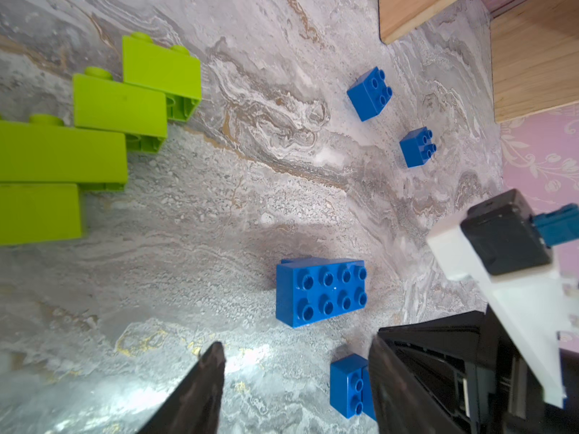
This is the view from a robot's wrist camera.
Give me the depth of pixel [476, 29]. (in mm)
Its depth is about 438 mm.

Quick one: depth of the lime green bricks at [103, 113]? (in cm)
Its depth is about 9.9 cm.

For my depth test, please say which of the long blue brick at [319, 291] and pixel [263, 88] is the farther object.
I think pixel [263, 88].

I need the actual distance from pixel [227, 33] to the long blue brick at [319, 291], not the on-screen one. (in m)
About 0.168 m.

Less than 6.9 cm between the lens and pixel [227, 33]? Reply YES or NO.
NO

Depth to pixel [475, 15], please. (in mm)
The depth is 438 mm.

